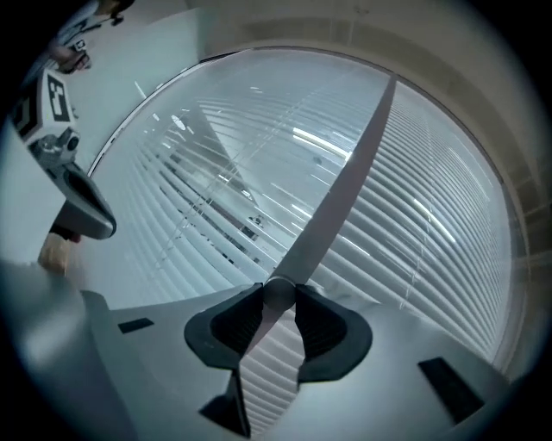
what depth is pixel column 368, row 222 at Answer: 13.0 centimetres
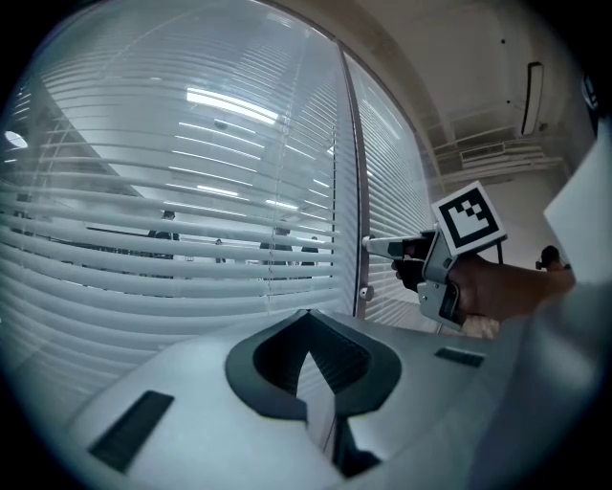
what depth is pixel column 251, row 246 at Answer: 17.1 centimetres
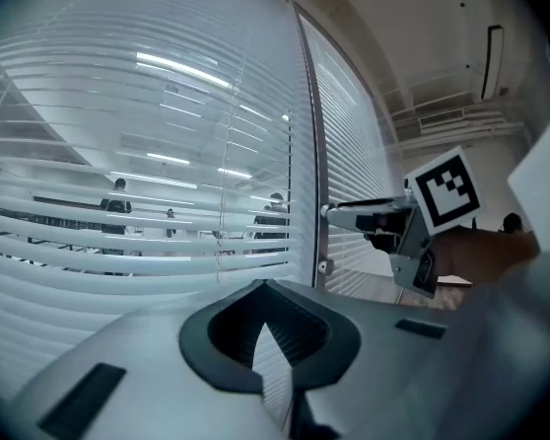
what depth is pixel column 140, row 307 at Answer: 10.2 centimetres
